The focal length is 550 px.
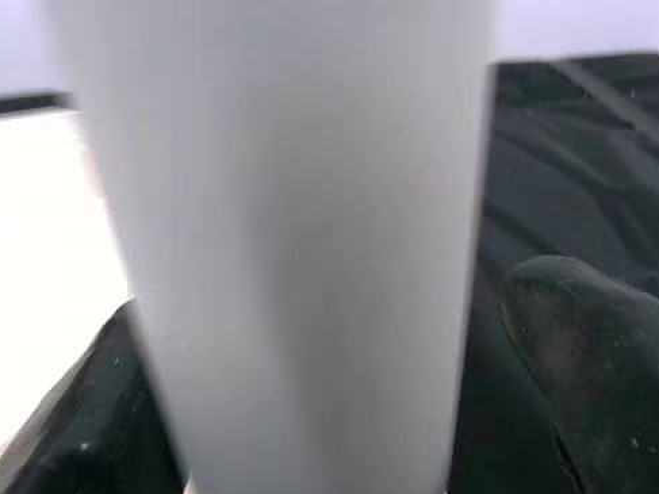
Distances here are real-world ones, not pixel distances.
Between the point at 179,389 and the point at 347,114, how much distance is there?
3.6 cm

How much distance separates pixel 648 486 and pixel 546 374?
0.022 metres

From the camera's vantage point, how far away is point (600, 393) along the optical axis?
6.6 centimetres

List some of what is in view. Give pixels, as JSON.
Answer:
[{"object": "leg", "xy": [283, 186]}]

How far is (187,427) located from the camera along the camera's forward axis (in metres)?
0.064

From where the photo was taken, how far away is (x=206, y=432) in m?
0.063

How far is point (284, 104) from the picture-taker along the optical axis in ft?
0.149

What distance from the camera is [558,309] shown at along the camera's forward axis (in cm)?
7.8

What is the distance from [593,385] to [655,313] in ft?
0.041

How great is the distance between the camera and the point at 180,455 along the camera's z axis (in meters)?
0.066

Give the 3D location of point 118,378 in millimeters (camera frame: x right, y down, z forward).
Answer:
(-24, 15, 62)

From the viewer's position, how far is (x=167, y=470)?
6.3 cm

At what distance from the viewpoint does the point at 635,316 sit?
0.225 feet

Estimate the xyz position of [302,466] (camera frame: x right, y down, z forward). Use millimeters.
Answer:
(-3, 24, 60)
